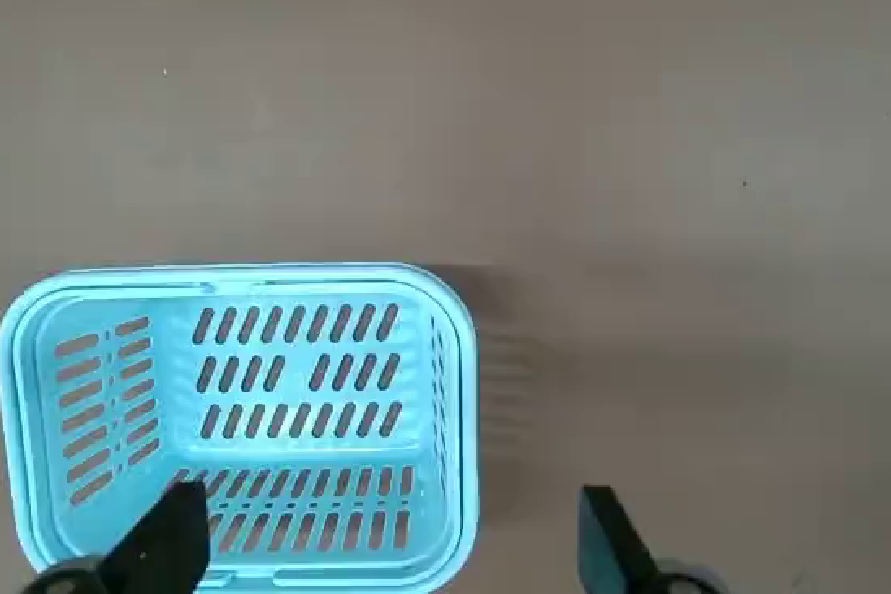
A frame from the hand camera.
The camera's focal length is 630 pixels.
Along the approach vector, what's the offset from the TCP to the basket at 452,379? Measured along the approach axis, the fingertips are short of the basket at 452,379 by 10.6 inches.
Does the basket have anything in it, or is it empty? The basket looks empty.
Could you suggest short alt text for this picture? Light blue slotted plastic basket below a robot gripper
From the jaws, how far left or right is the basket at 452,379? Measured sideways from the fingers, the position of the basket at 452,379 is 0.7 inches right.
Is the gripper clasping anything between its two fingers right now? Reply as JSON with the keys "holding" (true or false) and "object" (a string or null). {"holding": false, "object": null}
